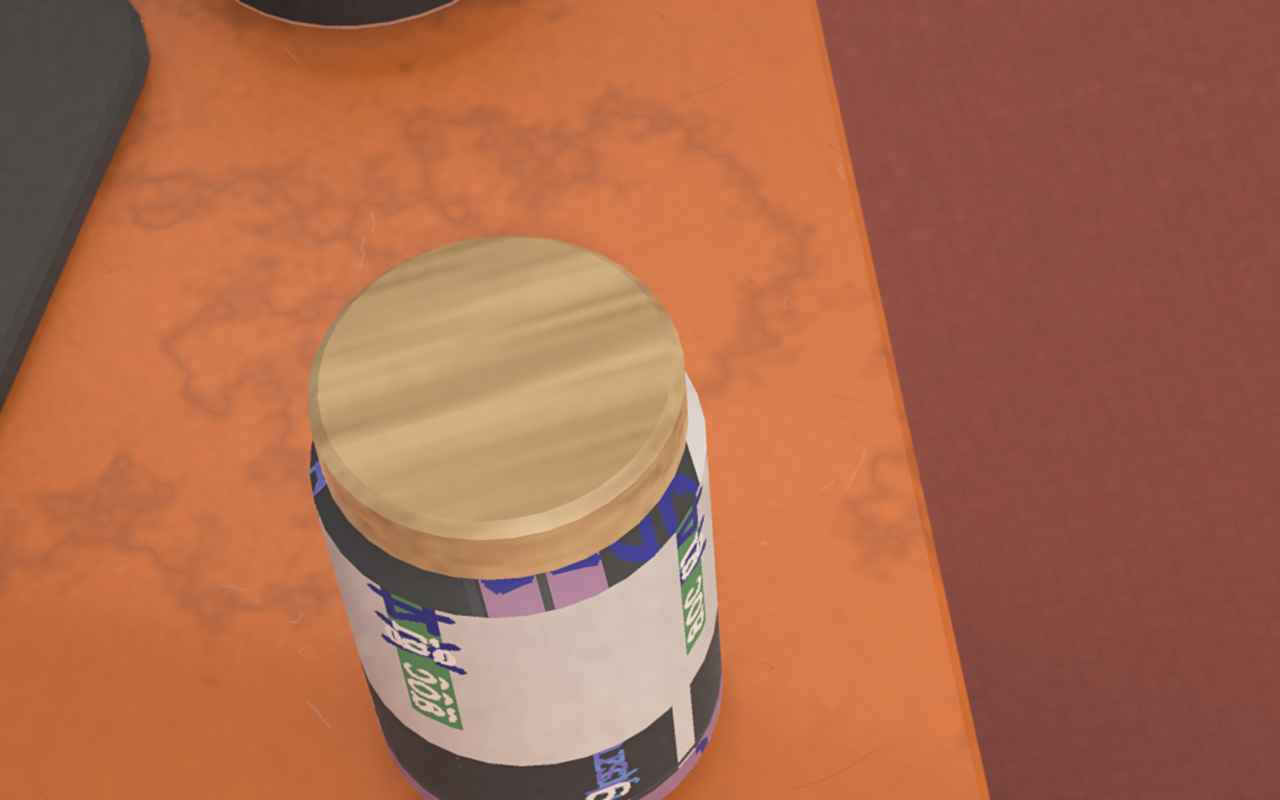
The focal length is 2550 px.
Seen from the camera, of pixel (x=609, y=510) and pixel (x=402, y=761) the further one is pixel (x=402, y=761).
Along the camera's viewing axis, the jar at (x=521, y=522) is 37.9 cm out.
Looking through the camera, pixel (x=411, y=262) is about 40.9 cm away.
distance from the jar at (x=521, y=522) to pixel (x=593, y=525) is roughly 1.2 cm
